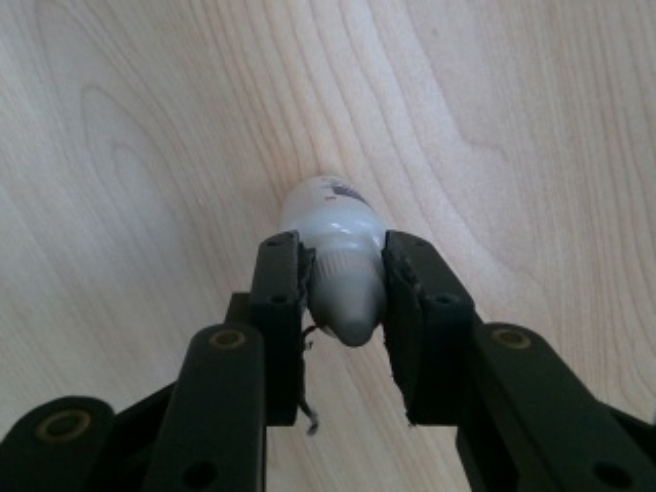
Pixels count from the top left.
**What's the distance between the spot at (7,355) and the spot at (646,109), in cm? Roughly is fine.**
26 cm

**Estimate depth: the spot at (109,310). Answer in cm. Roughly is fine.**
17 cm

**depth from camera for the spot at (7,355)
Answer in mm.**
175 mm

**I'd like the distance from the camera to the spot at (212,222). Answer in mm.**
164 mm

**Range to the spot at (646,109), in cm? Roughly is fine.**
16 cm

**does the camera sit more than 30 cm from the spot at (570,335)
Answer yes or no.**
no

